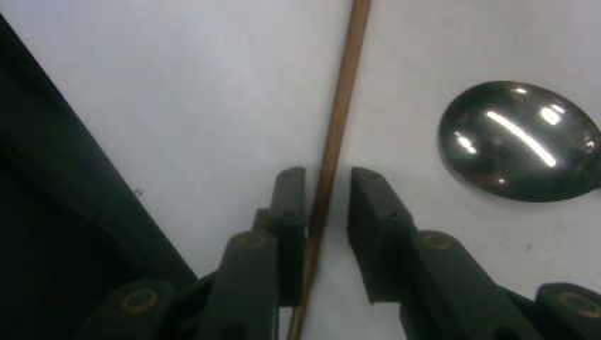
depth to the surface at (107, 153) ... 114 millimeters
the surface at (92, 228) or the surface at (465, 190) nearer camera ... the surface at (465, 190)
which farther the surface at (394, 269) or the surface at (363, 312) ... the surface at (363, 312)
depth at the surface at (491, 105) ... 103 millimeters
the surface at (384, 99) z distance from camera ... 106 millimeters
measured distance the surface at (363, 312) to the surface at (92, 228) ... 117 millimeters
